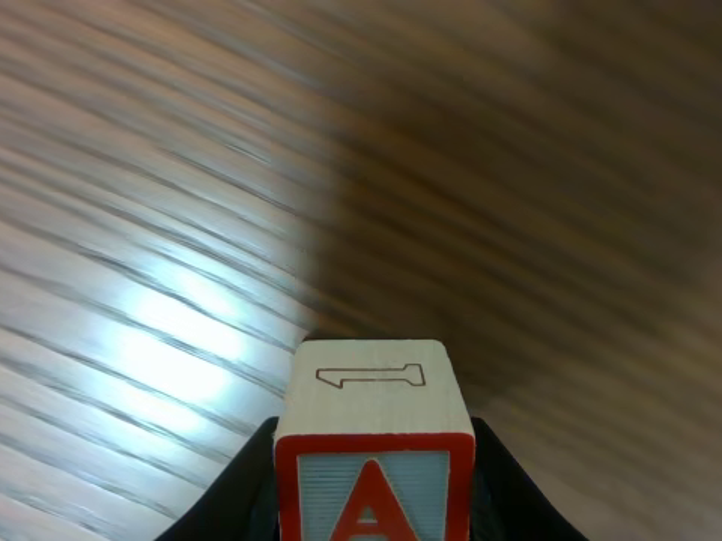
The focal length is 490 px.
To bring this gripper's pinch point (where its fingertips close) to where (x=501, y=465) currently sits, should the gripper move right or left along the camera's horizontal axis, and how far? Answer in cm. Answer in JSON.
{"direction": "right", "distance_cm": 2.0}

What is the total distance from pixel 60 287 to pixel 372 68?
74 mm

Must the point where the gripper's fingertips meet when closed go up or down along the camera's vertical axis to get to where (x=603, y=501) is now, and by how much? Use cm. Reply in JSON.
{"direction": "down", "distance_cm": 2.1}

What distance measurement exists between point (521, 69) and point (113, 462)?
0.118m

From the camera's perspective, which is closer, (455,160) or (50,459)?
(455,160)

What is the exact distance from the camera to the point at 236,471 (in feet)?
0.232

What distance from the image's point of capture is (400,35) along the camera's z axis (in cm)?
8.4

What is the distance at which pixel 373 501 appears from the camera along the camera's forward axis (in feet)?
0.252

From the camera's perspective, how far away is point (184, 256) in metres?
0.096

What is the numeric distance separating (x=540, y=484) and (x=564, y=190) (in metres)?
0.068

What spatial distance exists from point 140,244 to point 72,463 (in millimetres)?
56

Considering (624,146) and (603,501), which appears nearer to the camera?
(624,146)

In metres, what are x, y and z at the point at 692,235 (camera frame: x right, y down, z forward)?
(0.065, -0.007, 0.094)

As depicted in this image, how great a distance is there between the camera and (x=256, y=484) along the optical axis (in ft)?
0.223

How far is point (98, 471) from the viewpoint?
111mm

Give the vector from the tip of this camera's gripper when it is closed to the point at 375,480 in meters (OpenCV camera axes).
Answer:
(0.001, -0.001, -0.019)

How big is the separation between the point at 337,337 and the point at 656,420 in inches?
2.89

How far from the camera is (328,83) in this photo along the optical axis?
86mm

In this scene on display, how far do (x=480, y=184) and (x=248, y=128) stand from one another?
0.143 feet

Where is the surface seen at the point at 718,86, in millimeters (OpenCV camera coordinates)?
(64, -33, 85)

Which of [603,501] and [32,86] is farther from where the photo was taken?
[603,501]

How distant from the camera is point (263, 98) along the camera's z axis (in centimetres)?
8.7

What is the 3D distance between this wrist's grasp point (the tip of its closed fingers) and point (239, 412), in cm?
3.0

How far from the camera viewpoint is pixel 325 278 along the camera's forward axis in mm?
97

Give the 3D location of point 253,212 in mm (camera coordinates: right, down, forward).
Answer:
(-20, -11, 93)
